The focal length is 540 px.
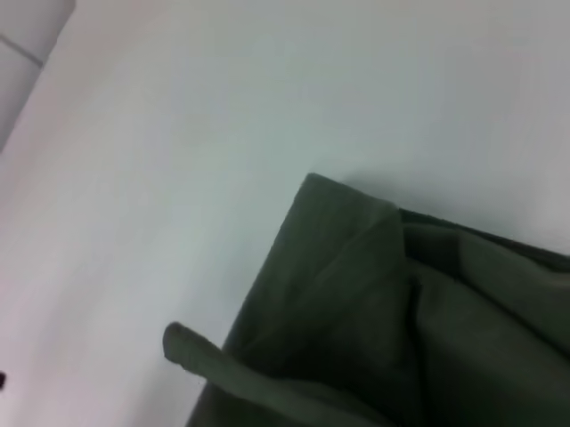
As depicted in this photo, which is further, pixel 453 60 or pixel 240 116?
pixel 240 116

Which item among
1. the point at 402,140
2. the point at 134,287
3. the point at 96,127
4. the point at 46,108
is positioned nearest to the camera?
the point at 402,140

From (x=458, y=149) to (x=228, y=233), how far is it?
0.160 metres

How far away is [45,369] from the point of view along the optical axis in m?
0.428

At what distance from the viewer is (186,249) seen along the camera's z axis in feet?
1.268

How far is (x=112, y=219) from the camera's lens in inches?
17.68

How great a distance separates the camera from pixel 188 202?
404 millimetres

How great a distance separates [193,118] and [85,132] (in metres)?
0.146

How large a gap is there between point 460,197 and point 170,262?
21.1 cm

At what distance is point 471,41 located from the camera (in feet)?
1.036

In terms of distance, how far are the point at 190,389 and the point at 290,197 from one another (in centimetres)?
13.5

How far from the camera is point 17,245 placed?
518 millimetres

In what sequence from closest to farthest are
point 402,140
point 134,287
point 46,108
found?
point 402,140 → point 134,287 → point 46,108

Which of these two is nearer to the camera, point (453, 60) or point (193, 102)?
point (453, 60)

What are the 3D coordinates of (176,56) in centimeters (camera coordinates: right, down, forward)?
(-10.1, -14.1, 48.1)

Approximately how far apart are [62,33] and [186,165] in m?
0.321

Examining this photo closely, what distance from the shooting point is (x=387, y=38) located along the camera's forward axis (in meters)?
0.351

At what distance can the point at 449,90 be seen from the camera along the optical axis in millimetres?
311

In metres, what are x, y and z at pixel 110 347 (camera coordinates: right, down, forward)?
(-0.130, 0.096, 0.394)

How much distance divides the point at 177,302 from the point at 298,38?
210 millimetres

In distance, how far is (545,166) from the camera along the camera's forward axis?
0.869 ft

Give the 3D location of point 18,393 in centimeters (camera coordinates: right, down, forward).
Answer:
(-21.9, 14.4, 43.9)
